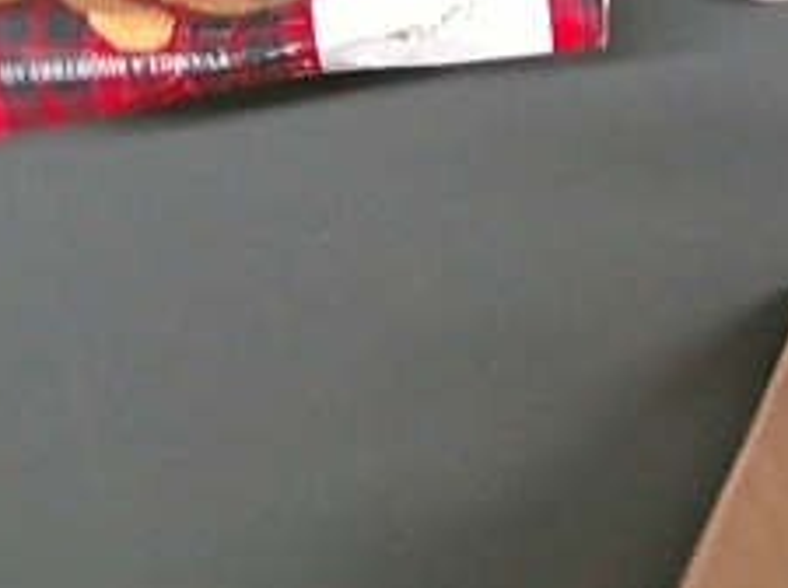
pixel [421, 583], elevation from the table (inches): 0
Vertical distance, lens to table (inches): 21
